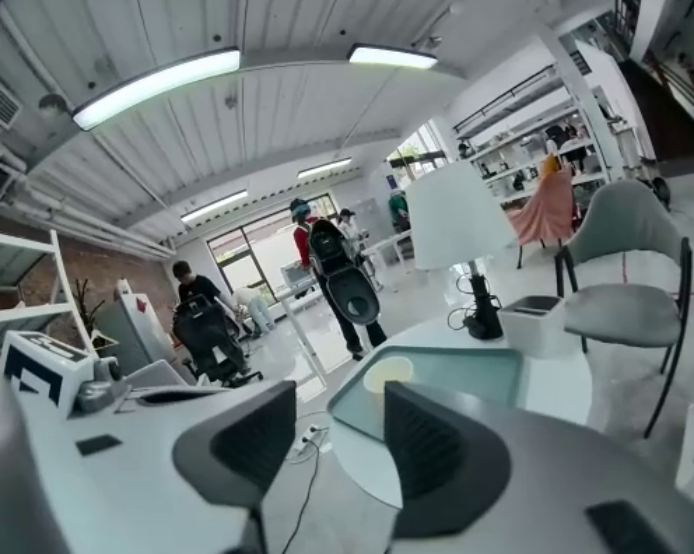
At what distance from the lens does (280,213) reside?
447.1 centimetres

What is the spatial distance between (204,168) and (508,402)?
3.62 meters

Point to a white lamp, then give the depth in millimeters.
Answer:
(459, 217), 332 millimeters

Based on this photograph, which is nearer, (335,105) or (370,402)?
(370,402)

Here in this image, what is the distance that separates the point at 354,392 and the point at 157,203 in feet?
12.21

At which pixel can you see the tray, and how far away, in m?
(470, 378), 0.327 m

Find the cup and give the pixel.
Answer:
[388, 372]

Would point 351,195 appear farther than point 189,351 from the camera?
Yes

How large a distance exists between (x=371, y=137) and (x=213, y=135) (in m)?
2.95

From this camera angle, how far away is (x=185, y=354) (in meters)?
2.13

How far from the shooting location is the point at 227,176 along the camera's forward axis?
2.81 metres

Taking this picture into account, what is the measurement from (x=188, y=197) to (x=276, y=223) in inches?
79.80

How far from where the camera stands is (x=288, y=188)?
178.97 inches

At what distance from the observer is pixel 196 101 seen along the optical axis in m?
1.39

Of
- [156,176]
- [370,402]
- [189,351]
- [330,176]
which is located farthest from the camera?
[330,176]

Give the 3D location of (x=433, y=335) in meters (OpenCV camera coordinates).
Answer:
(0.223, 0.149, 0.518)

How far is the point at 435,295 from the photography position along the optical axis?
239.8 centimetres

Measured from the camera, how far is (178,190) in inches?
99.67

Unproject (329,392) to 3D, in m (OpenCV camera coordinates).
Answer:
(-0.132, 0.921, 1.557)

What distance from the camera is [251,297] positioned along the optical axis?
140.20 inches
